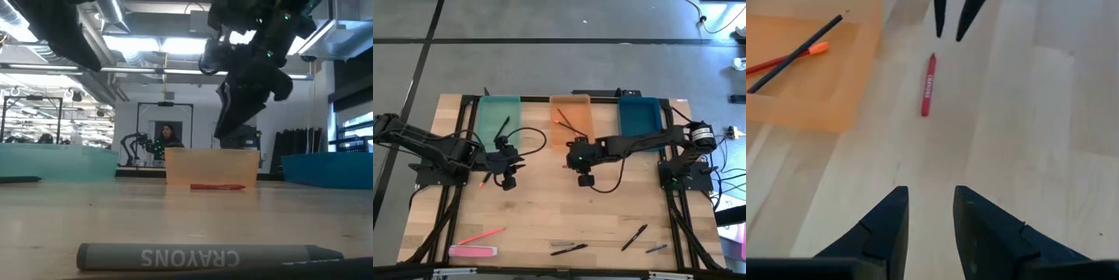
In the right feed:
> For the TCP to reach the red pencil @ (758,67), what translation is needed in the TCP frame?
Left by 196 millimetres, then up by 29 millimetres, then forward by 292 millimetres.
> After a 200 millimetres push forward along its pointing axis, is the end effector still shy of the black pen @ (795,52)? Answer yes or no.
Yes.
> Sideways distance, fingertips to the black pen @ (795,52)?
Left by 148 millimetres.
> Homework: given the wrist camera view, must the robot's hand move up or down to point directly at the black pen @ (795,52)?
Up.
